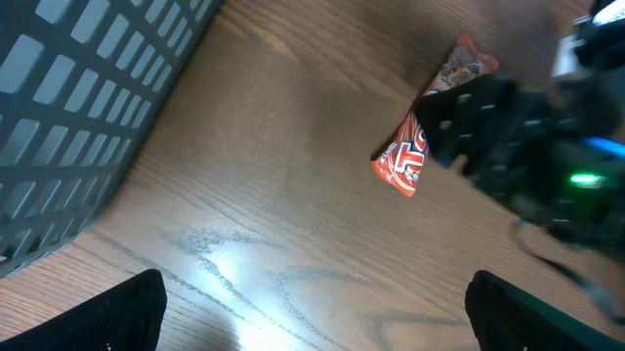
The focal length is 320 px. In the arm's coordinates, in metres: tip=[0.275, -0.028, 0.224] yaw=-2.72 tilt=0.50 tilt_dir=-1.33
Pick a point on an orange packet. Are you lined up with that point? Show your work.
Orange packet: pixel (397, 164)
Going straight down, the gripper lands at: (290, 215)
Error right in the image ≈ 0.106 m
Error up in the image ≈ 0.055 m
Image right, in the arm's axes = (cos(yaw), sin(yaw)) = (cos(-2.72), sin(-2.72)) = (-0.912, -0.409)
Image up, in the arm's axes = (-sin(yaw), cos(yaw)) = (0.409, -0.912)
Move = error right × image right + error up × image up = 0.106 × (-0.912, -0.409) + 0.055 × (0.409, -0.912) = (-0.074, -0.094) m
New position = tip + move = (0.275, -0.028) + (-0.074, -0.094) = (0.201, -0.122) m
Length of the move = √((-0.074)² + (-0.094)²) = 0.120 m
Lined up (within 0.02 m)? 0.120 ≥ 0.02, so no
